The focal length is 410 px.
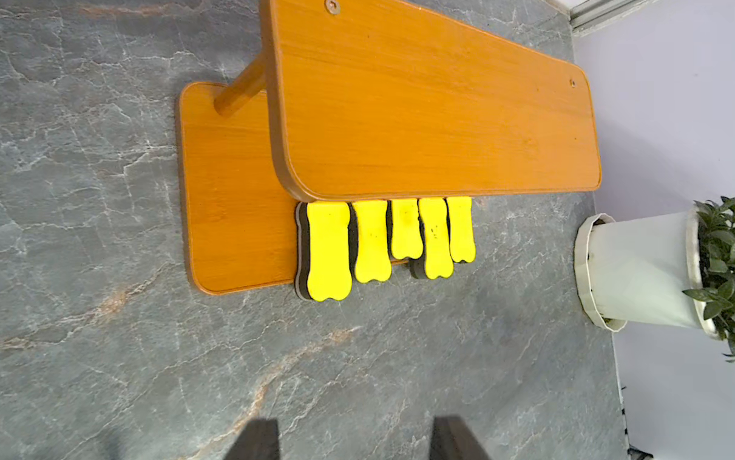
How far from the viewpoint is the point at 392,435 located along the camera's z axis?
1.183 ft

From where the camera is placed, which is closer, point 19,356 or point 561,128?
point 19,356

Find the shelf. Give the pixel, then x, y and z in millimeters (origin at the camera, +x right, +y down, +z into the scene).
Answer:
(436,101), at (36, -64, 214)

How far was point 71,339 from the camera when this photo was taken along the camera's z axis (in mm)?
221

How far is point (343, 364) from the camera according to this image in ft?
1.094

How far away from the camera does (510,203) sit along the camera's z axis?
514 millimetres

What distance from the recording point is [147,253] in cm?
24.7

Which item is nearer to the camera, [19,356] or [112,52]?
[19,356]

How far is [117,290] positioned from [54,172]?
0.072 metres

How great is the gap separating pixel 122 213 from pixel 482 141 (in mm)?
218

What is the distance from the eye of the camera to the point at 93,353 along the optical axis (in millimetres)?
227

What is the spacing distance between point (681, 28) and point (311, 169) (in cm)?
75.5

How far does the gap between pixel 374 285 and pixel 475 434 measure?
0.634 ft

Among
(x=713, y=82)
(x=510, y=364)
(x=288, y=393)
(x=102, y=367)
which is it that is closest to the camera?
(x=102, y=367)

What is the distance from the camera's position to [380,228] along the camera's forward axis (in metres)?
0.331

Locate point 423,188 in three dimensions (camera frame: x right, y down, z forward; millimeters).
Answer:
(27, -19, 202)

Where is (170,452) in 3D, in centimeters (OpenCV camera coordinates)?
(-12.0, 12.5, 24.9)

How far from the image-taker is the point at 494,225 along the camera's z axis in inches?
19.23
